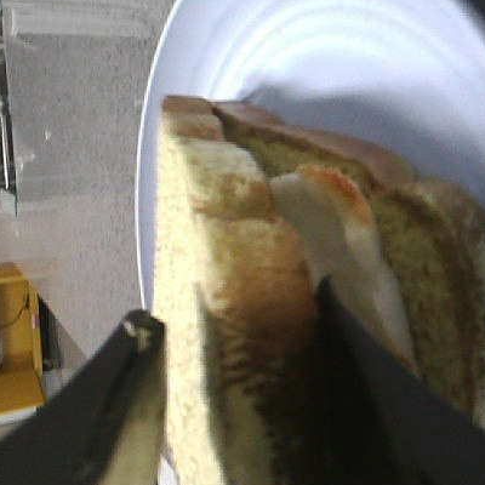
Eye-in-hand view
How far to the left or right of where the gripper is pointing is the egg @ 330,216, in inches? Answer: Estimate: 0.8 in right.
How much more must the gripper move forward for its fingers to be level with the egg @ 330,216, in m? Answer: 0.025 m in the pointing direction.
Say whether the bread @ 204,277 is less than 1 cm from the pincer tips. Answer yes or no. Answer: No
